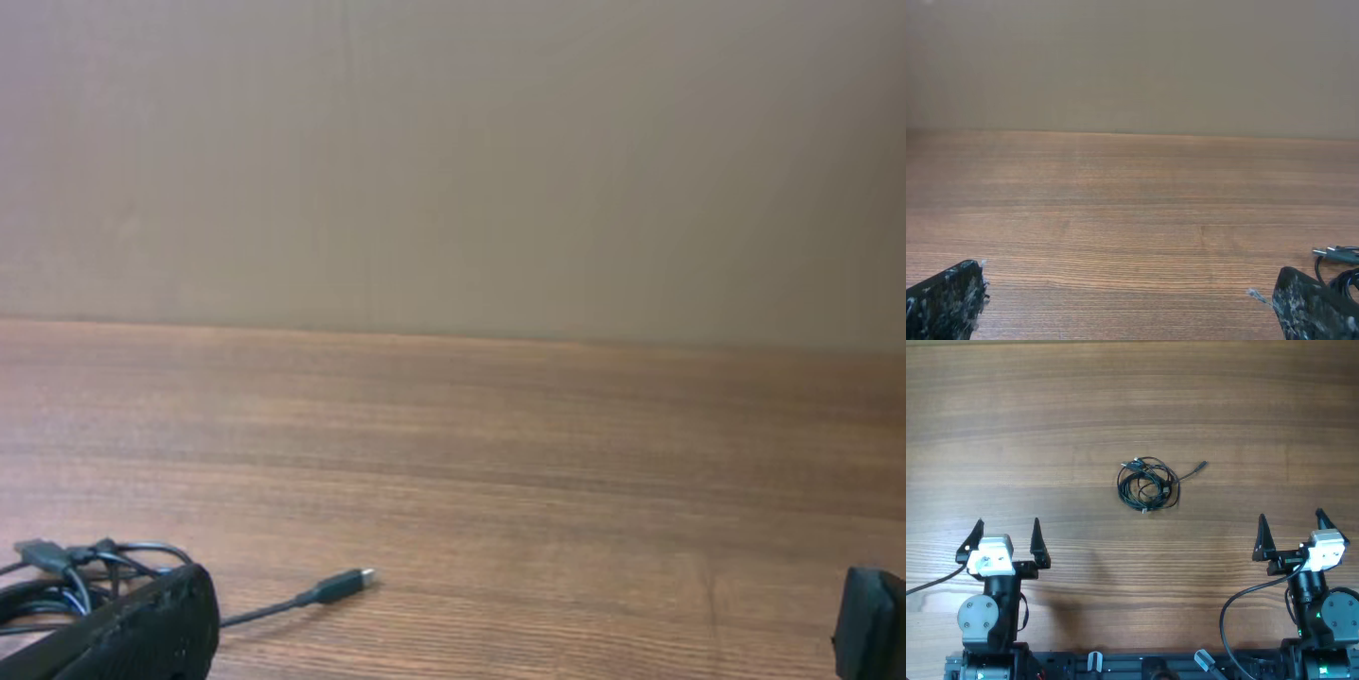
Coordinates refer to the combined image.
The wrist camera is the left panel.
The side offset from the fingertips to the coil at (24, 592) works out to 0.26 m left.
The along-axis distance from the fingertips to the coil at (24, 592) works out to 0.17 m.
